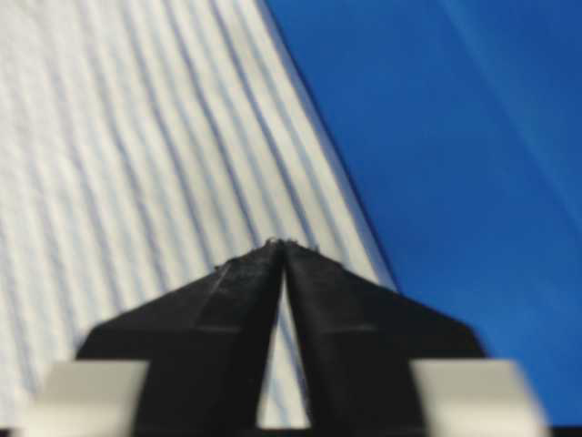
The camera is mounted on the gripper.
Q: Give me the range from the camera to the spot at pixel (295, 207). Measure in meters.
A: Somewhere near 0.31 m.
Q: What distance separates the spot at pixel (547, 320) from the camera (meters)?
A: I'd estimate 0.28 m.
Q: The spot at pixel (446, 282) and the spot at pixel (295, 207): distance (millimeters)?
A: 86 mm or so.
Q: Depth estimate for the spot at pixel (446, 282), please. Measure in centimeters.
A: Depth: 29 cm.
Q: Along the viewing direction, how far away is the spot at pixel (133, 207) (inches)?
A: It's 13 in away.
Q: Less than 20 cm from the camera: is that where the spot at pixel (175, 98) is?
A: No
